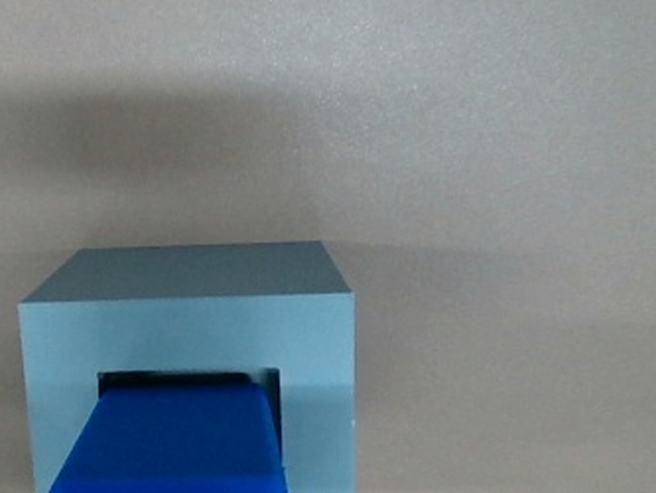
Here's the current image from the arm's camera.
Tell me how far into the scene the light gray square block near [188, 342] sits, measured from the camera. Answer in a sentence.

The photo places the light gray square block near [188, 342] at a depth of 0.201 m.

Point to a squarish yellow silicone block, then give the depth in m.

I can't spot any squarish yellow silicone block.

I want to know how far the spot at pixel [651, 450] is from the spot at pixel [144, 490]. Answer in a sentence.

As the crow flies, the spot at pixel [651, 450] to the spot at pixel [144, 490] is 0.229 m.

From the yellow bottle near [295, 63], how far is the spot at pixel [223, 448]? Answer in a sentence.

The camera can't see the yellow bottle from here.

